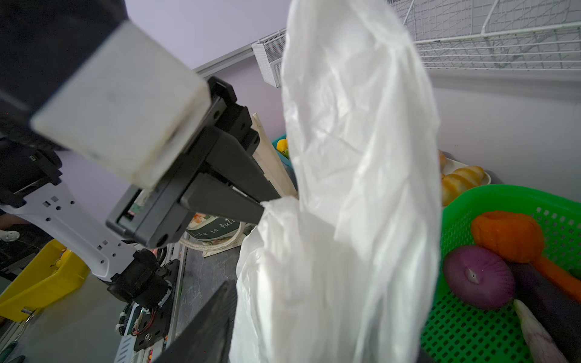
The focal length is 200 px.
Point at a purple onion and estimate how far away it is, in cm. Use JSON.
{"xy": [477, 273], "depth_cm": 26.6}
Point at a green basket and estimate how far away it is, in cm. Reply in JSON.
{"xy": [467, 334], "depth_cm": 26.8}
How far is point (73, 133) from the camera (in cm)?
5.3
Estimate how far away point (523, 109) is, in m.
0.345
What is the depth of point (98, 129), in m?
0.054
